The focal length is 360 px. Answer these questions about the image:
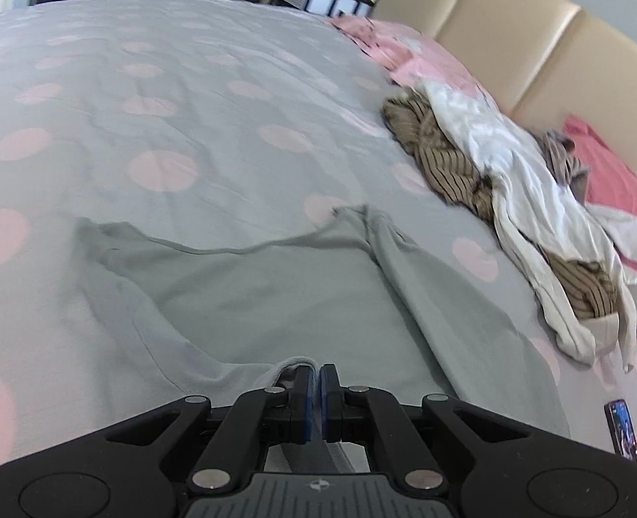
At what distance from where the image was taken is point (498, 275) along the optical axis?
0.413 metres

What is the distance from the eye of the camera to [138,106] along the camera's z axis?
1.308 ft

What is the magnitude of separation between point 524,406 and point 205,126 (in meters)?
0.466

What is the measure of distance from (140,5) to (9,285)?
3.478ft

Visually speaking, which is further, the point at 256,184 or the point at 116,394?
the point at 256,184

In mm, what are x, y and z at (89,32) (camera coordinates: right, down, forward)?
(-500, -513, 565)

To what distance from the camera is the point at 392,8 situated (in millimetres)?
1331

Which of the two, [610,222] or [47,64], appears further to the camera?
[610,222]

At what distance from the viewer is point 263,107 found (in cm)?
49.4

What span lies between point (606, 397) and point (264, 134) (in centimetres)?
57.0

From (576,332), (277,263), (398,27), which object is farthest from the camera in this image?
(398,27)

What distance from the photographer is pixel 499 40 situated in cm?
97.0

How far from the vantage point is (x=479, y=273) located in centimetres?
40.0

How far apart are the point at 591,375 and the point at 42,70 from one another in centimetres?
93.6

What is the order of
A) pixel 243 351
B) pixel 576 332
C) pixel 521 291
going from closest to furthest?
pixel 243 351 < pixel 576 332 < pixel 521 291

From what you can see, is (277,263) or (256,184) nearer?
(277,263)

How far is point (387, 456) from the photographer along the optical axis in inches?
2.47

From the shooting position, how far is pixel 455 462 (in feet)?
0.217

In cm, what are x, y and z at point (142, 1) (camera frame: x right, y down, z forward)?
(-57.0, -86.1, 86.2)

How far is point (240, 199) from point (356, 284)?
13.6cm

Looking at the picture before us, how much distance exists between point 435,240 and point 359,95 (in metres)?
0.410

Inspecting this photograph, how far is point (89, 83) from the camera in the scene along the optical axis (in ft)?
1.350

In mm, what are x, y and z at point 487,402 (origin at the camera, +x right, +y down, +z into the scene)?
(146, 121, 269)
